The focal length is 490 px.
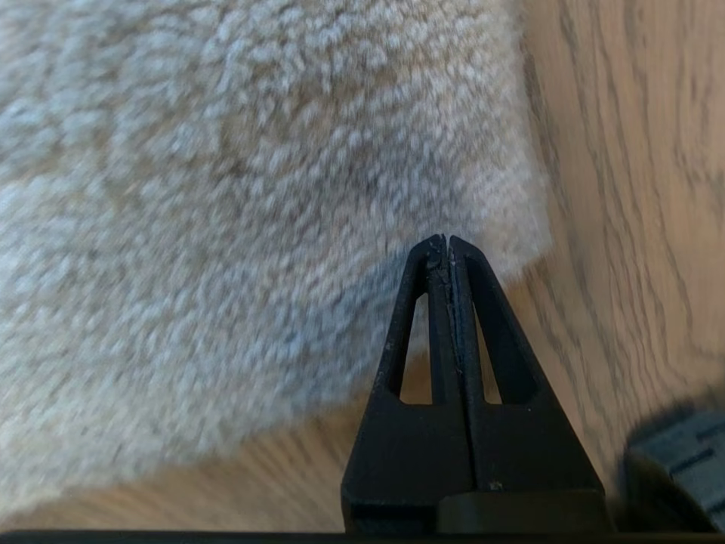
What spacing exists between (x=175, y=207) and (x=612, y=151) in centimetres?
14.8

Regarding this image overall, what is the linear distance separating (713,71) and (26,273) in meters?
0.23

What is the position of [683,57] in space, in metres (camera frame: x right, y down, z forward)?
(0.110, -0.074, 0.159)

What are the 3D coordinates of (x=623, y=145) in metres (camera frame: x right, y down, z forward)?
(0.096, -0.047, 0.173)

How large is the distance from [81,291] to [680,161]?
0.21 m

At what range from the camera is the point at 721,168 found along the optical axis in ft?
0.61

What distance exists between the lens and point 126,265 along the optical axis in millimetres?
139

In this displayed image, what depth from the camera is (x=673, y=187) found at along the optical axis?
0.610 ft

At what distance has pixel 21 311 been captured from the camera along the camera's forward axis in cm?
13.9

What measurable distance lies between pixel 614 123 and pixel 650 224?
4.7cm

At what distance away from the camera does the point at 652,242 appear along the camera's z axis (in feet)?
0.62

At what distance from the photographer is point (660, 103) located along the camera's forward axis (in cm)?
16.7

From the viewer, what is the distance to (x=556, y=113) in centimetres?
15.9

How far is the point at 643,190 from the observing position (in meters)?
0.18

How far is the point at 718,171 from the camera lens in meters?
0.19

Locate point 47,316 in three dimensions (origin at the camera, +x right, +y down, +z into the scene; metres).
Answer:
(-0.086, 0.012, 0.141)
